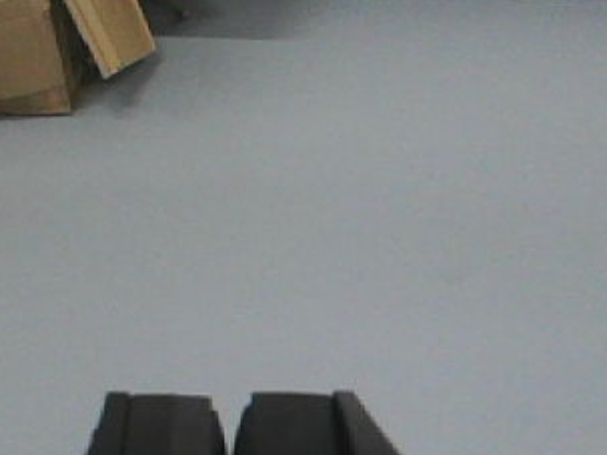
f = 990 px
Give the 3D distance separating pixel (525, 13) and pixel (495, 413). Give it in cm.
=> 117.3cm
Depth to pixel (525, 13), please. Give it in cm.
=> 221.2cm
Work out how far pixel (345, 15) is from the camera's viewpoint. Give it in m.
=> 2.190m
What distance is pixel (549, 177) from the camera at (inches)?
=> 68.0in
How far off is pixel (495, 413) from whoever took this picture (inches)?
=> 51.5in
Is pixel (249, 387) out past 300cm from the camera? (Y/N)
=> N
